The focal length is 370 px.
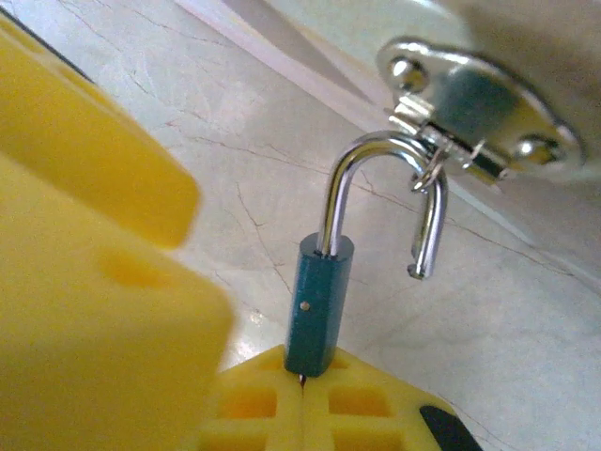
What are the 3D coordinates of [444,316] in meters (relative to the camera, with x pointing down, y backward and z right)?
(0.027, -0.110, 0.045)

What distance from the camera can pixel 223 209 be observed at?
0.417 ft

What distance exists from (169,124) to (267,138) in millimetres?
38

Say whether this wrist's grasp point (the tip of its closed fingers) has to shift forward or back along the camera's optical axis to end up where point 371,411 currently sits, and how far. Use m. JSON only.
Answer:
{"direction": "back", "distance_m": 0.021}

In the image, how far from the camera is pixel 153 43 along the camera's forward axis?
5.27 inches

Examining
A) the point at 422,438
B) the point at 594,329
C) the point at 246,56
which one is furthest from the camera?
the point at 246,56

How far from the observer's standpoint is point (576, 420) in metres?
0.102

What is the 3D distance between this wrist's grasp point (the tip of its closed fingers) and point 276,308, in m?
0.032

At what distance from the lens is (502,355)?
0.106 m

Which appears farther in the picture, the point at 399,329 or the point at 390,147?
the point at 399,329

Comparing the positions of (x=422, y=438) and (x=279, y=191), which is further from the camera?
(x=279, y=191)

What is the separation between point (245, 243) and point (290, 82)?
56 mm

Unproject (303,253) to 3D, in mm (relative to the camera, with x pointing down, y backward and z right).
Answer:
(5, -69, 1)

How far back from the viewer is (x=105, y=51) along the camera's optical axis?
139 millimetres

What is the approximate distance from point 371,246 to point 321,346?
0.051m

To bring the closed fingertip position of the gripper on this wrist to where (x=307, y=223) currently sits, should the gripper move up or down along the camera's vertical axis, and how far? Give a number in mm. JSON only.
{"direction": "up", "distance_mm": 36}

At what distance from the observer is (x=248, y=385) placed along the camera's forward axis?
0.072 m

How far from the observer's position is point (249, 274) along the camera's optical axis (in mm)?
125

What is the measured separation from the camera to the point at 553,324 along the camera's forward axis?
0.103 meters

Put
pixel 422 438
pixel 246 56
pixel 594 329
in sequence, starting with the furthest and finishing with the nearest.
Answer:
pixel 246 56
pixel 594 329
pixel 422 438

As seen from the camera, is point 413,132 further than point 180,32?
No

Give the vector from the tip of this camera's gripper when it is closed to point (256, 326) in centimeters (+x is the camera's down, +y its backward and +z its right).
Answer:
(-0.2, -3.1, -1.5)

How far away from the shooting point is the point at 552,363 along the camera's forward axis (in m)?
0.103

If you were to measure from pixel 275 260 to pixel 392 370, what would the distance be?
0.050m

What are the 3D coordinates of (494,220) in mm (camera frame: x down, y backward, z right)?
(-2, -107, 58)

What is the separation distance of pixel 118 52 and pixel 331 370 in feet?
0.444
